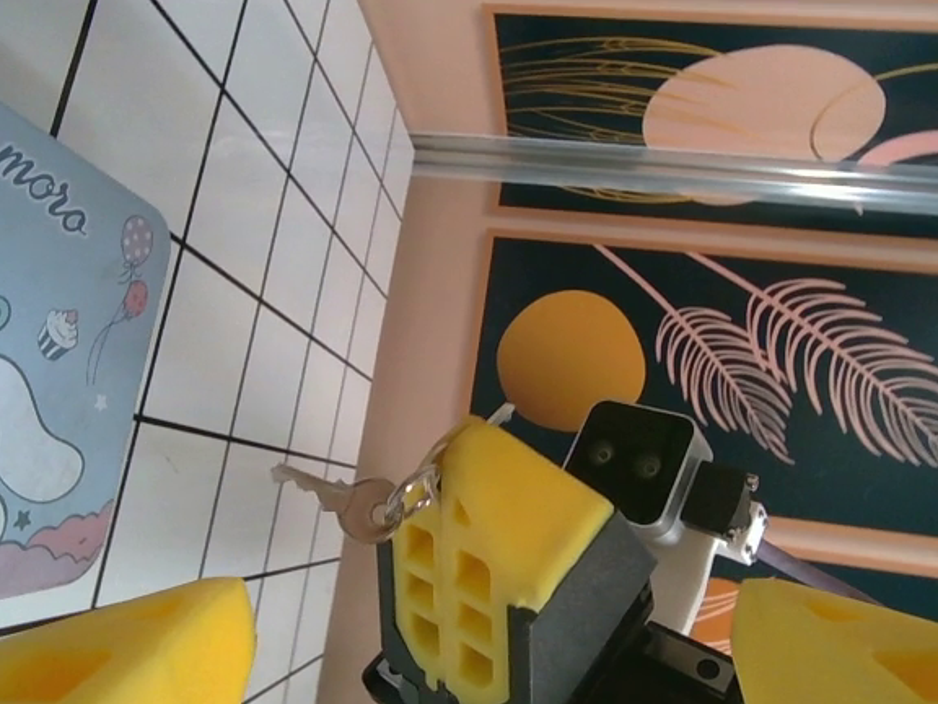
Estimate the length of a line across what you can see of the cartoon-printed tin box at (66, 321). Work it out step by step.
Real size ≈ 13.3 cm
Opposite edges: (66, 149), (66, 582)
Size in pixels = 582 - 149 = 433 px
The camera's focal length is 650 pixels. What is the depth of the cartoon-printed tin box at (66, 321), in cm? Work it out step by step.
Distance from the camera = focal length * real size / size in pixels = 650 * 13.3 / 433 = 20.0 cm
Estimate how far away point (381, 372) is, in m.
0.773
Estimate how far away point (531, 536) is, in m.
0.136
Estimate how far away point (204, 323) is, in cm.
39.4
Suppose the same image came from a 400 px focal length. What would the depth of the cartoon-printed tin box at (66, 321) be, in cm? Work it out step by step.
Distance from the camera = focal length * real size / size in pixels = 400 * 13.3 / 433 = 12.3 cm
